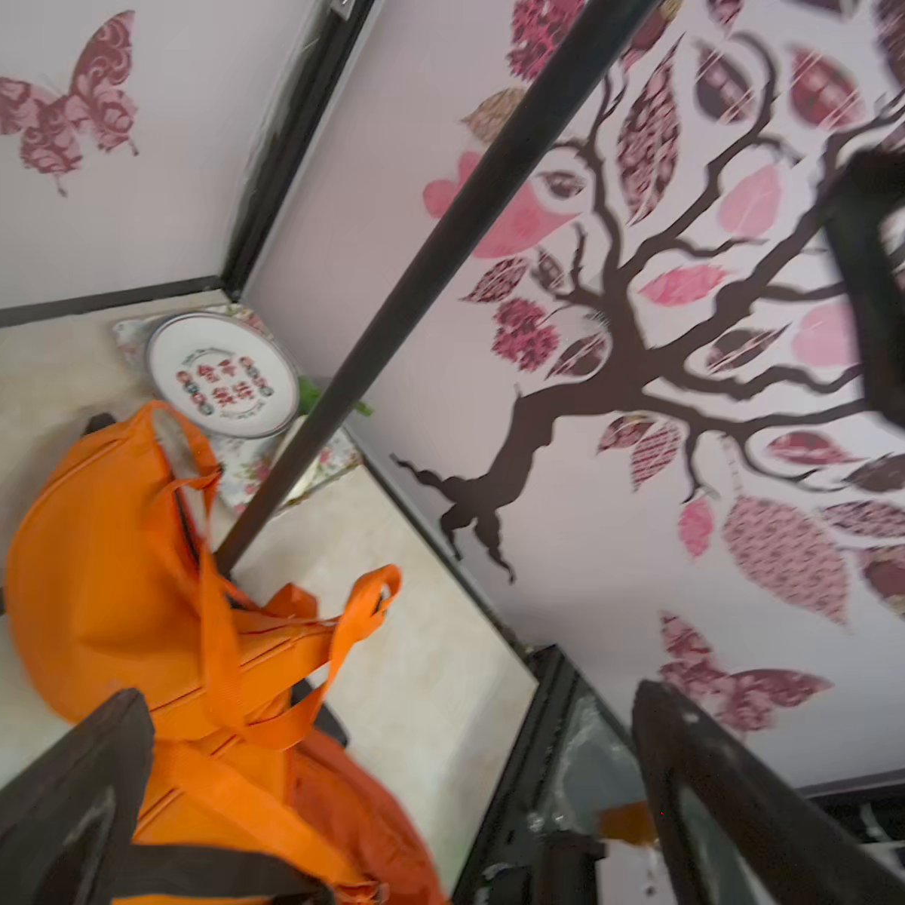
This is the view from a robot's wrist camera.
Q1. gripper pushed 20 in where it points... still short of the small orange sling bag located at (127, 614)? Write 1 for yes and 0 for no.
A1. 0

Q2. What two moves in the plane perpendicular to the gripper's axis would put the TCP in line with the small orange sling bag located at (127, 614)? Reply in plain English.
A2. Move the gripper 7.9 in left and 8.1 in down.

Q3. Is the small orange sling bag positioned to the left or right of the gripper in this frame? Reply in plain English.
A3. Left for the small orange sling bag.

